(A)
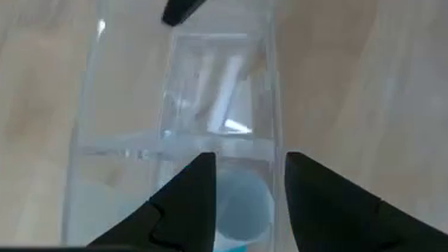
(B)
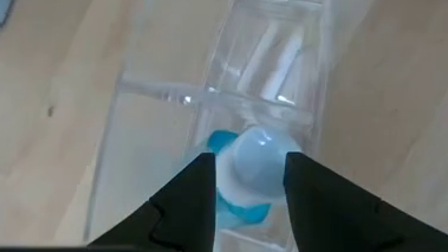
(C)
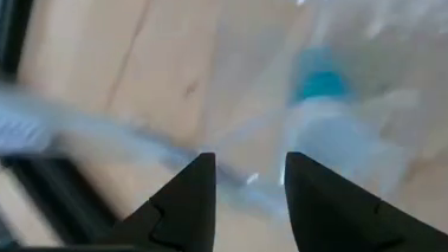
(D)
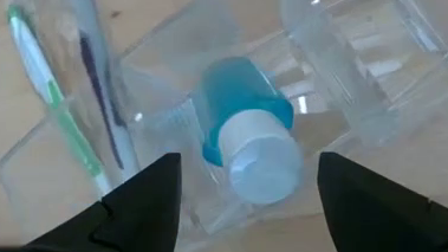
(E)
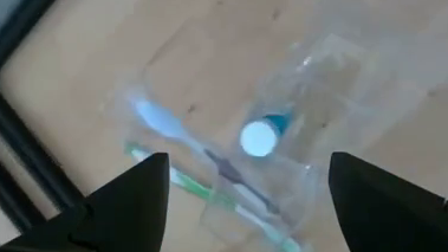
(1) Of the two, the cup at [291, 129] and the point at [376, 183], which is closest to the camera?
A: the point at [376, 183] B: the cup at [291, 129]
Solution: A: the point at [376, 183]
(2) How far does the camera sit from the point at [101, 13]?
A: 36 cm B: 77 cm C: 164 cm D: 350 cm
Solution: A: 36 cm
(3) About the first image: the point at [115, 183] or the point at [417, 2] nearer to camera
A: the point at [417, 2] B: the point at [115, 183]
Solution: A: the point at [417, 2]
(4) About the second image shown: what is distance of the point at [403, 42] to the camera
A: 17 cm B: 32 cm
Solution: A: 17 cm
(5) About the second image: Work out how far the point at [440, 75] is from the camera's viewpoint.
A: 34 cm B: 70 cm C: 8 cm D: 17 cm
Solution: D: 17 cm
